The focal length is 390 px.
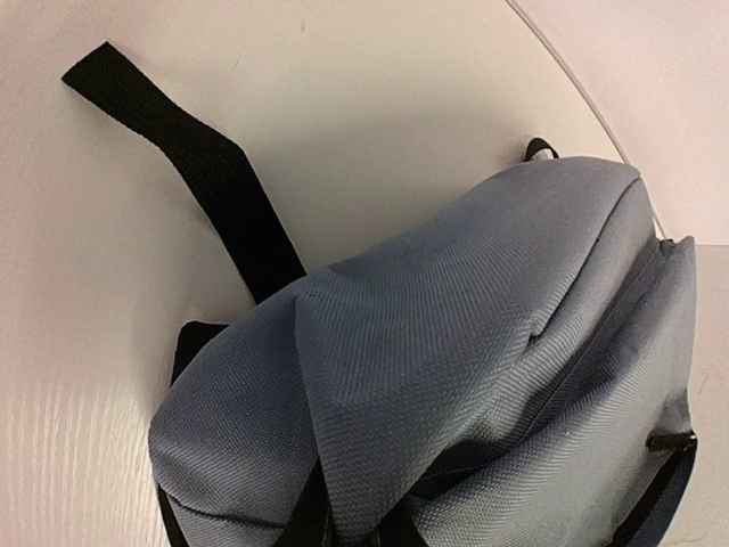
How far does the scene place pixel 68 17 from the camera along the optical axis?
0.115 m

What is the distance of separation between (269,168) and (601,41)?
16.19 inches

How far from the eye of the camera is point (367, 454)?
71 mm

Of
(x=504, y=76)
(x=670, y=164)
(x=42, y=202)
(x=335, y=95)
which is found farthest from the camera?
(x=670, y=164)

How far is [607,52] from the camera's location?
1.111ft

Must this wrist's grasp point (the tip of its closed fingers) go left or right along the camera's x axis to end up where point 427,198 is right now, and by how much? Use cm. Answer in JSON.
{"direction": "right", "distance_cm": 4.4}

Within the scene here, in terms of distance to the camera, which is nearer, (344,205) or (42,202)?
(42,202)

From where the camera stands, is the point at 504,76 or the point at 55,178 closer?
the point at 55,178

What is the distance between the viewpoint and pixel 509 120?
0.912 ft

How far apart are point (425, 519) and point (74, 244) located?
15.5cm

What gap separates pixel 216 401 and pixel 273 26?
175 millimetres

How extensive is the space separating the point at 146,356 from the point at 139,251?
44 mm

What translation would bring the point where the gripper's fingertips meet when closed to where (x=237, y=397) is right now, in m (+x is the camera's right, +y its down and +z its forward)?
(-0.035, -0.013, 0.013)

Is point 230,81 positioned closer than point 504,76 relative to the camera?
Yes

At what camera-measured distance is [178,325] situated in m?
0.154

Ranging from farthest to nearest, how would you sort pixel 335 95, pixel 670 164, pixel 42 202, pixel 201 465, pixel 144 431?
pixel 670 164 > pixel 335 95 > pixel 144 431 > pixel 42 202 > pixel 201 465

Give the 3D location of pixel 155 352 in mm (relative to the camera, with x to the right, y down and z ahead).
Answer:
(-85, 37, 148)

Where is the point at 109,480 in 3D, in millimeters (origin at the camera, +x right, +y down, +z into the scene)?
(-111, 97, 134)

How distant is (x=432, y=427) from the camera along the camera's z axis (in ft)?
0.246

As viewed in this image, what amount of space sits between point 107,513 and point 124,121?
0.586ft

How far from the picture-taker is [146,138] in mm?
143

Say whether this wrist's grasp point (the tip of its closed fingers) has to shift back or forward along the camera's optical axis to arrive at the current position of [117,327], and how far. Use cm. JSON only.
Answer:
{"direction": "forward", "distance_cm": 4.6}

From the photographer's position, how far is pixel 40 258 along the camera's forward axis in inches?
4.73

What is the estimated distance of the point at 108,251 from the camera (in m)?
0.137

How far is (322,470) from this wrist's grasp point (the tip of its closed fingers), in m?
0.020

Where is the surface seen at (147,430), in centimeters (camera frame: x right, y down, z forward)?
(-9.2, 7.3, 14.5)
